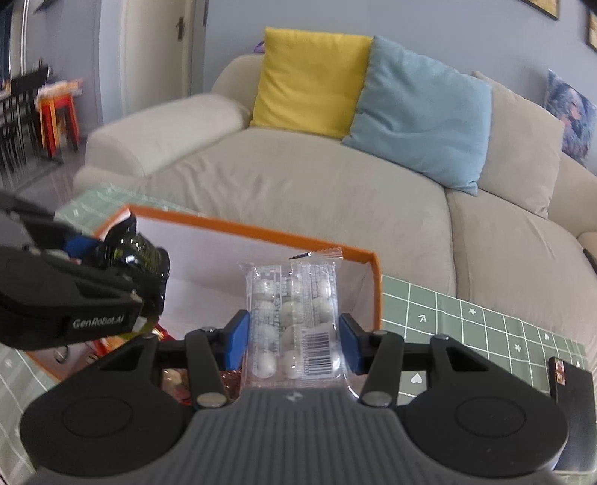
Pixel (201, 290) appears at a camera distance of 0.361 metres.
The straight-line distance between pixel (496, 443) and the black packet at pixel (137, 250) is 0.214 metres.
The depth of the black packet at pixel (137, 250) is 0.178 metres.
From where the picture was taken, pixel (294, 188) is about 0.605 metres away.
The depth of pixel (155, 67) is 1.966 metres.
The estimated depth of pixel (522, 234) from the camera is 0.592 metres.
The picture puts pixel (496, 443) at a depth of 0.034 metres.
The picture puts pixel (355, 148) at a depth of 0.842 metres.
